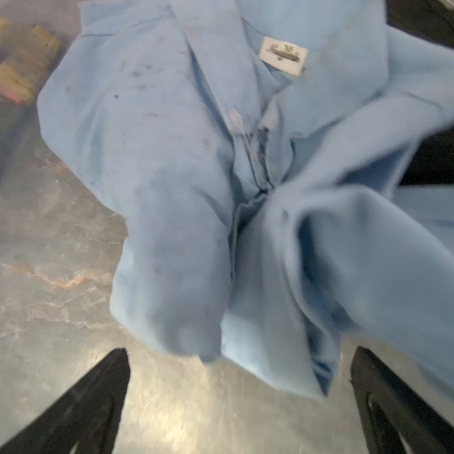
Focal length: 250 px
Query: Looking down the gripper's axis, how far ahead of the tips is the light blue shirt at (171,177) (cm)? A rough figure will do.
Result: 7
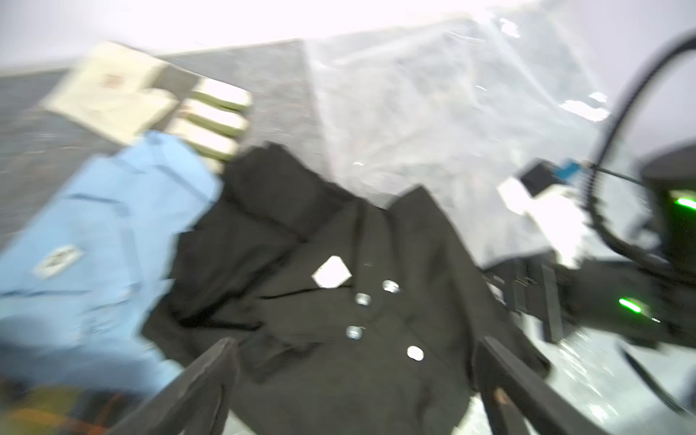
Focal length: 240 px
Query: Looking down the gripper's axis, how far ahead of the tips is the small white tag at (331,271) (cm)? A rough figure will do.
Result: 16
